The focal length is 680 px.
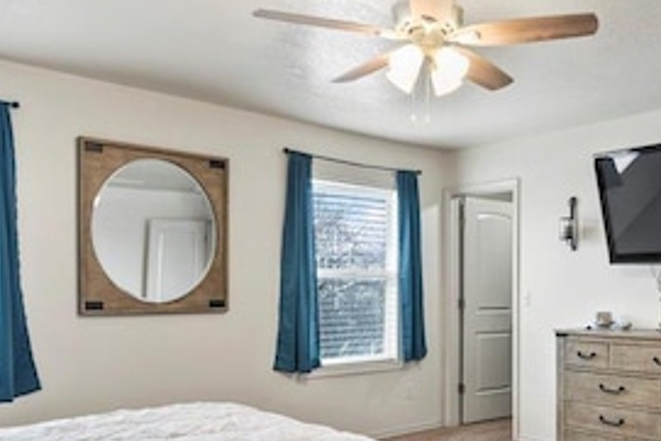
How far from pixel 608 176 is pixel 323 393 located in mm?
2456

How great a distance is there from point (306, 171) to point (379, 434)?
203cm

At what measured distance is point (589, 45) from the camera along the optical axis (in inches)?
124

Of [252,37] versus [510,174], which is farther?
[510,174]

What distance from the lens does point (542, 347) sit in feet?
15.8

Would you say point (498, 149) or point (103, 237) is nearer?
point (103, 237)

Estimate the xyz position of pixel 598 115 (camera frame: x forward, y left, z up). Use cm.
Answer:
(439, -180, 70)

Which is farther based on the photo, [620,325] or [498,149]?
[498,149]

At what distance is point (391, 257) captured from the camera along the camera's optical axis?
5365 mm

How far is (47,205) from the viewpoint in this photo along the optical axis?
399 centimetres

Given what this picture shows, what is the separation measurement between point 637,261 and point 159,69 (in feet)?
9.86

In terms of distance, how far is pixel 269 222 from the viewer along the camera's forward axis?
4730 mm

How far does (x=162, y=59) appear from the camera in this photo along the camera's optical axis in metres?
3.76

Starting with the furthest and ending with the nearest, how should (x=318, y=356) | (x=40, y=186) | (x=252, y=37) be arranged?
(x=318, y=356) > (x=40, y=186) > (x=252, y=37)

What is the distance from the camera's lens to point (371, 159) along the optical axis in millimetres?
5287

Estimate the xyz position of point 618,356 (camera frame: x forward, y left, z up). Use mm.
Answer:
(3819, -1739, -821)

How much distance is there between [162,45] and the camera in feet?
11.6

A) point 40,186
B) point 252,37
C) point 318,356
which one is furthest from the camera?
point 318,356

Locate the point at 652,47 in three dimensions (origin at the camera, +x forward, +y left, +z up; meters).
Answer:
(3.13, -1.54, 0.83)

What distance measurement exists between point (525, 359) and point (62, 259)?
123 inches

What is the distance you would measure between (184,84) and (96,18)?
0.94m

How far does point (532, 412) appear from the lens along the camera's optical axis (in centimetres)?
486

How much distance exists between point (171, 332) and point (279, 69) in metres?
1.69
